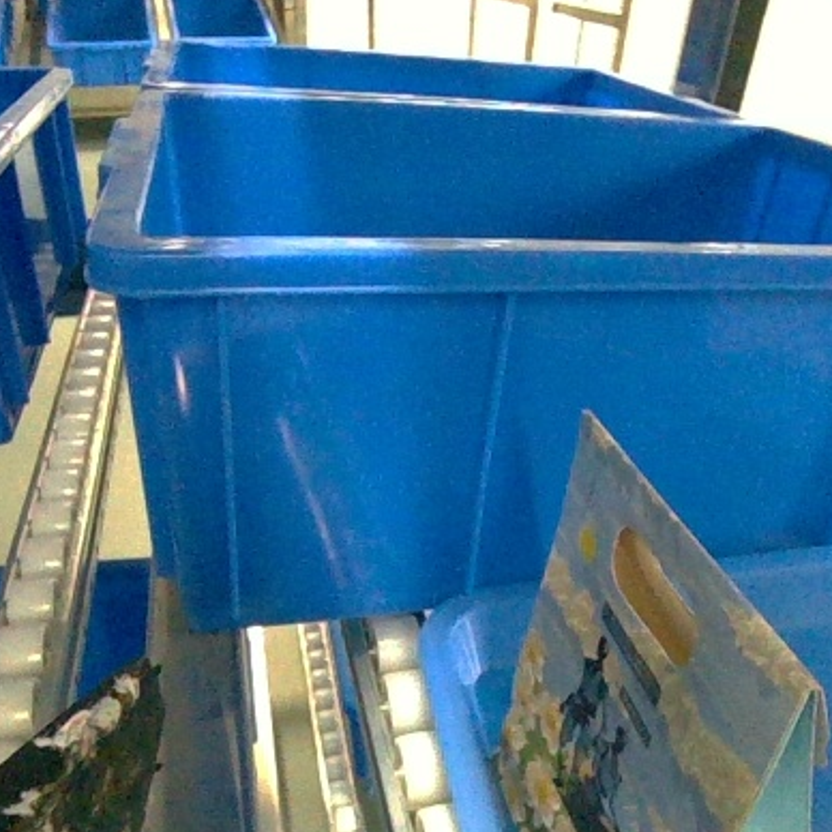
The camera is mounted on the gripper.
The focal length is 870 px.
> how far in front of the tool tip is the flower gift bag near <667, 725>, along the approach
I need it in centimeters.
Approx. 8.8 cm.
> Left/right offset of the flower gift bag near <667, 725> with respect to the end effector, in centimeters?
Close to 4.8 cm right.
